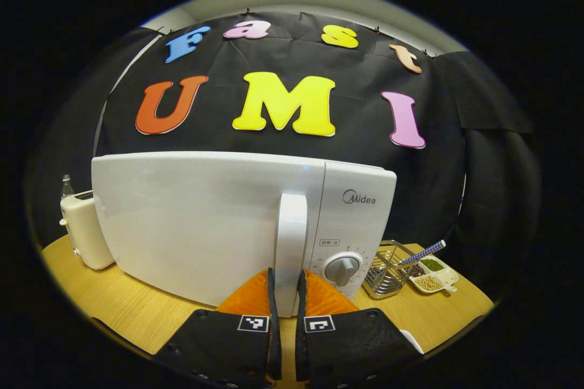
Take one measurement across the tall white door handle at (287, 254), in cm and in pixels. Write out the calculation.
Real size ≈ 2.2 cm
Endpoints: (274, 253), (303, 256)
Size in the image = sqrt((303 - 274)^2 + (256 - 253)^2) = 29 px
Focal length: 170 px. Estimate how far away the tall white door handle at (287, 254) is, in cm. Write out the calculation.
Distance from the camera = focal length * real size / size in the image = 170 * 2.2 / 29 = 12.9 cm
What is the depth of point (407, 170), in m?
0.618
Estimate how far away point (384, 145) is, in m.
0.599
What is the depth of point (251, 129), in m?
0.556
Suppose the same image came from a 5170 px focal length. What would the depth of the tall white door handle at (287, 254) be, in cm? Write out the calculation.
Distance from the camera = focal length * real size / size in the image = 5170 * 2.2 / 29 = 392.2 cm
